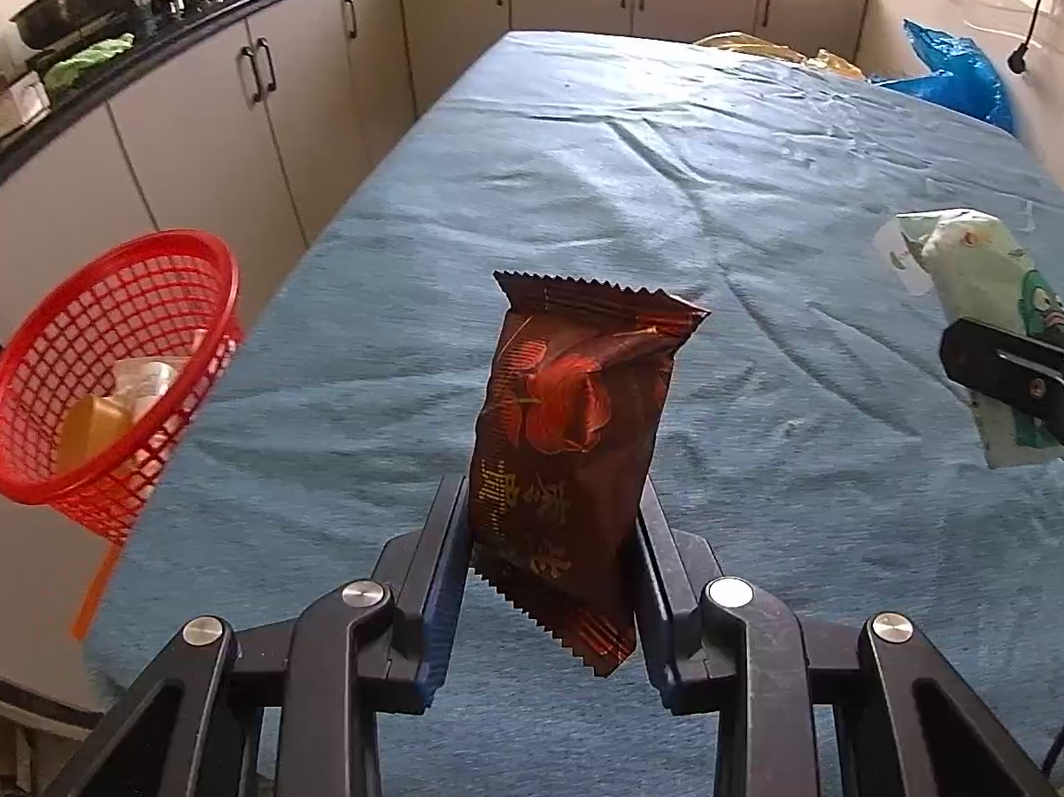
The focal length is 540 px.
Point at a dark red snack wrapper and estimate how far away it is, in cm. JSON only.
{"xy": [572, 441], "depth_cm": 9.3}
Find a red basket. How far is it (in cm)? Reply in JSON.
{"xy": [107, 370], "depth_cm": 31.1}
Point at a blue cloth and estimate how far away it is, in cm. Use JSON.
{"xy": [728, 255], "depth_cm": 28.1}
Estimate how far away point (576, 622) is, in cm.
9.5
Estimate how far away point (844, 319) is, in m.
0.248
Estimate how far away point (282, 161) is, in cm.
109.1
